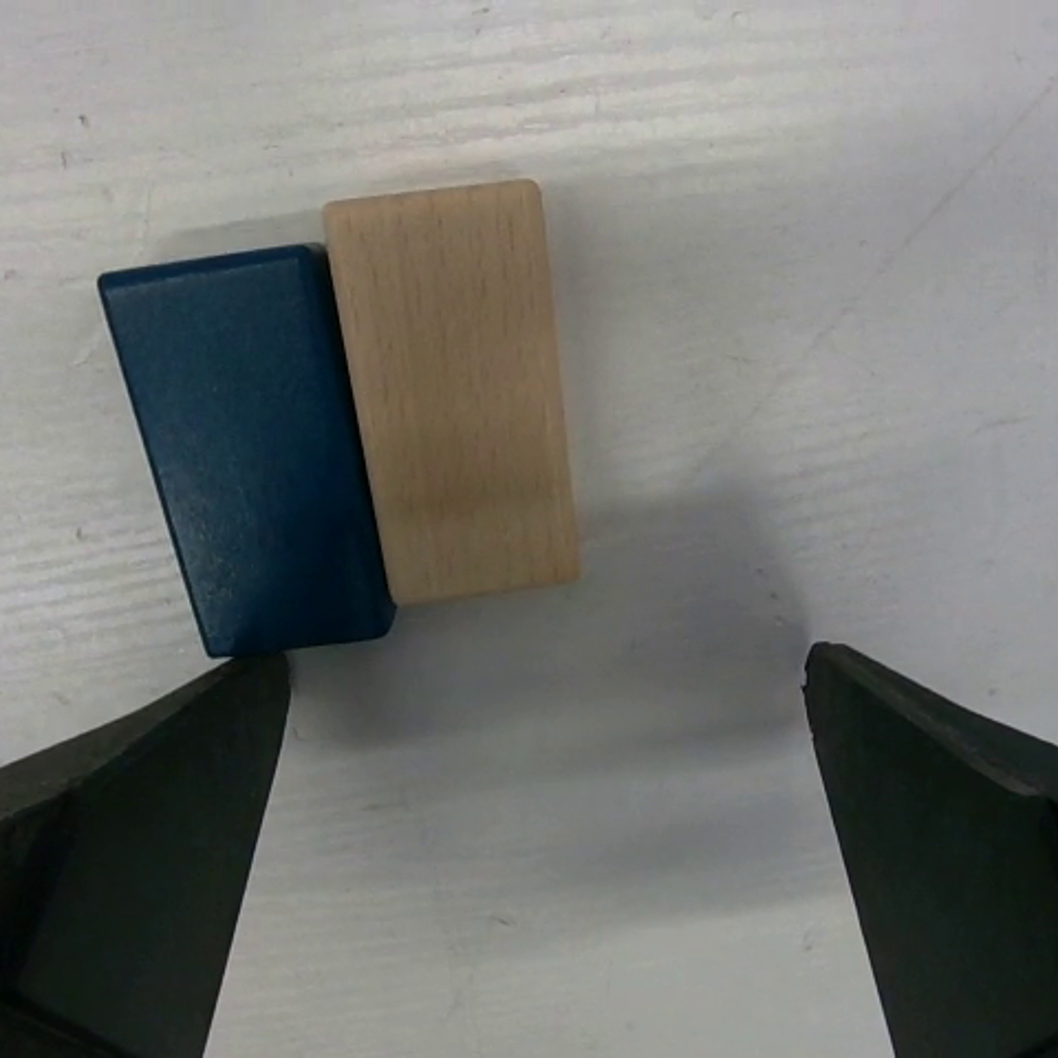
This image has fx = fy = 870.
Prompt: Set the gripper width for the pale tan rectangular wooden block: how wide is it in millimetres? Answer in JSON.
Response: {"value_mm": 29}

Prompt: How long is the pale tan rectangular wooden block, as best you can tell in millimetres? Answer in JSON.
Response: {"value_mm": 57}

